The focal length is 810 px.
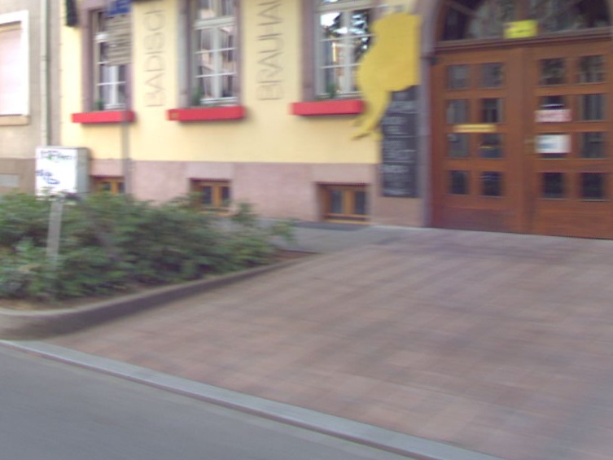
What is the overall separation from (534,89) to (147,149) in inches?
255

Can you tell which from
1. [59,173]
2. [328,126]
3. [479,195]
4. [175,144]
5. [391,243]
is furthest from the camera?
[59,173]

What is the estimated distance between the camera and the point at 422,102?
11.2 m

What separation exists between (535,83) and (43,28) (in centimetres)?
925

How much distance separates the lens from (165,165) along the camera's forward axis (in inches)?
539

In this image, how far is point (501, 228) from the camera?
435 inches

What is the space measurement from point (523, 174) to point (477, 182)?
270 centimetres

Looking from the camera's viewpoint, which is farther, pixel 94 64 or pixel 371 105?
pixel 94 64

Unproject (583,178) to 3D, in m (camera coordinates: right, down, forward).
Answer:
(3.30, -0.64, 10.54)

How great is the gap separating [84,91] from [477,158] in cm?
703

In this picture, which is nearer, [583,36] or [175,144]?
[583,36]

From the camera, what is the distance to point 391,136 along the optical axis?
11390 mm

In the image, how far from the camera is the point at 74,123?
14.6m

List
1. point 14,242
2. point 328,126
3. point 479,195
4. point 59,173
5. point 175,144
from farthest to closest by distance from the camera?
point 59,173, point 175,144, point 328,126, point 479,195, point 14,242

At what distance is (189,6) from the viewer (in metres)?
13.3

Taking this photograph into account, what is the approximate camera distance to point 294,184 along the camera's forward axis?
40.5 ft

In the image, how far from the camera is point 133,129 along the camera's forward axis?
14032mm

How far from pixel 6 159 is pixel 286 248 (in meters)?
8.58

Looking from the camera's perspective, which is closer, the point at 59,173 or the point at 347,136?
the point at 347,136

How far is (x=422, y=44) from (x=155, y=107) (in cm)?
488

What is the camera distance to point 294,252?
9699 mm

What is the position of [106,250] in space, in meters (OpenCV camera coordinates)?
(-2.02, 0.21, 8.07)

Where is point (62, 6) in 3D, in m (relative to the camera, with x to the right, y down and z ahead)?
(-4.69, -4.16, 14.86)
